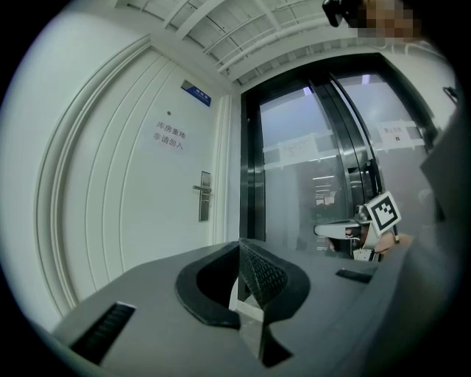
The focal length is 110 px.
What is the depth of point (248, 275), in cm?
8.5
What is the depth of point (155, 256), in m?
0.430
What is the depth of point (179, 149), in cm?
62.2
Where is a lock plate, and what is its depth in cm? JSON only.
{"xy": [204, 205], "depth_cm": 71.2}
